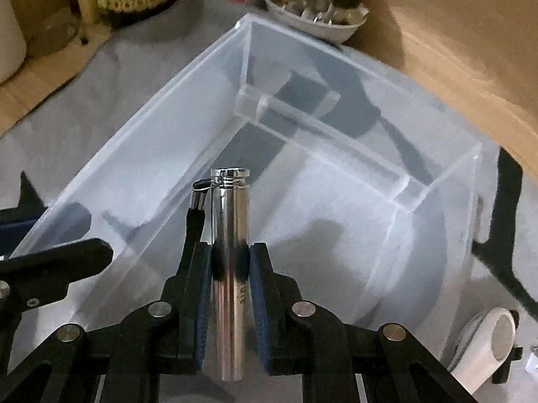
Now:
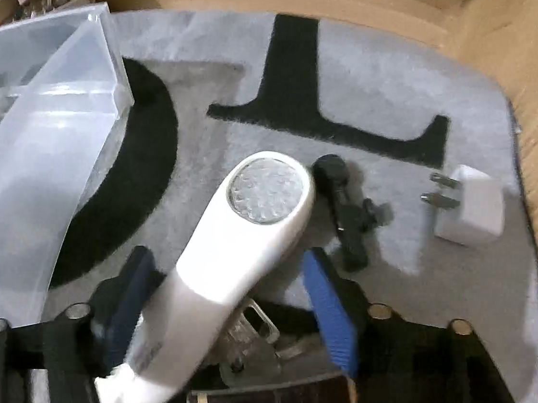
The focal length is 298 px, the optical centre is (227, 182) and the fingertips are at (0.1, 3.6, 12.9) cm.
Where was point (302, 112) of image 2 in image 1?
[504, 262]
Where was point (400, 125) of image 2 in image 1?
out of view
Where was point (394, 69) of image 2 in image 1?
out of view
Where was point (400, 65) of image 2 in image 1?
out of view
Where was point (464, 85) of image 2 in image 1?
out of view
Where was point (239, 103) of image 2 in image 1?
[479, 240]
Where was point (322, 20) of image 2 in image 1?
[524, 170]
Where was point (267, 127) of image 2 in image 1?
[489, 270]
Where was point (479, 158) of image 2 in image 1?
out of view
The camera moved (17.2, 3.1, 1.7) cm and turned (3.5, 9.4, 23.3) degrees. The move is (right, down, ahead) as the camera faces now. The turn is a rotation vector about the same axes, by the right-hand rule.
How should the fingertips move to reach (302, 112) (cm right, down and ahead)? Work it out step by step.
Same point in image 1: (504, 262)
Lens distortion: too large to triangulate
Estimated depth ≈ 18.3 cm
Right of the camera ≈ 4.8 cm
Down from the camera ≈ -4.5 cm
From the fingertips = (right, down, depth) - fingertips = (4.8, -4.5, 18.3) - (0.1, 3.6, 12.9) = (4.7, -8.1, 5.4) cm
Between the fingers? no
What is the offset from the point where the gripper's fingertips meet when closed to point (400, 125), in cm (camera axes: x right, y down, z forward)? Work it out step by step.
Same point in image 1: out of view, so can't triangulate
Estimated depth ≈ 17.6 cm
Right of the camera ≈ 11.8 cm
Down from the camera ≈ -3.9 cm
From the fingertips = (right, down, depth) - fingertips = (11.8, -3.9, 17.6) - (0.1, 3.6, 12.9) = (11.7, -7.5, 4.7) cm
Between the fingers? no
